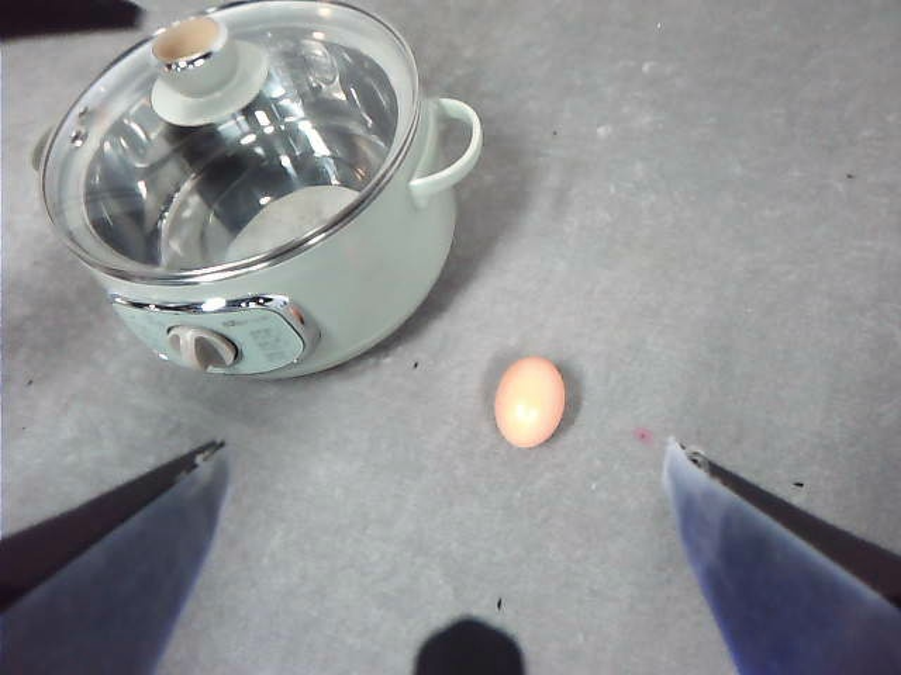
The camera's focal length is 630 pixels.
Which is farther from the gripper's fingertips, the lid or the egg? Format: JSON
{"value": "lid"}
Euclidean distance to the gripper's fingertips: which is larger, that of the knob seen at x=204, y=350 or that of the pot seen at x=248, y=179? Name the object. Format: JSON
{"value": "pot"}
